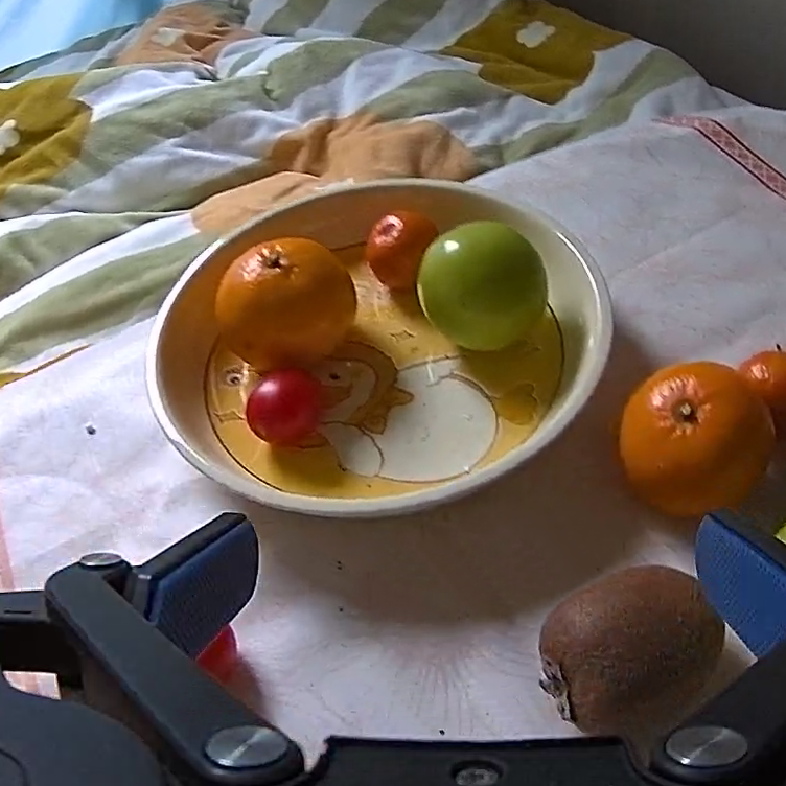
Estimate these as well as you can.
Query: If the wrist rolled 180 degrees so the camera is upside down, would the red tomato @ (283, 406) show up to the right or left of the green apple? Format: JSON
Result: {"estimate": "right"}
Query: If a sideways scanning beam hits the red tomato @ (283, 406) after the green apple, is it travelling toward the left or right? Format: JSON
Result: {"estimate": "left"}
Query: Measuring sideways from the cream bowl @ (584, 351), which edge of the frame, right or left, could a ruler reach only in the longest distance? Format: JSON
Result: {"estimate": "left"}
Query: Which vertical rule-of-thirds line is the cream bowl @ (584, 351) nearer to: left or right? Format: JSON
Result: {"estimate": "right"}
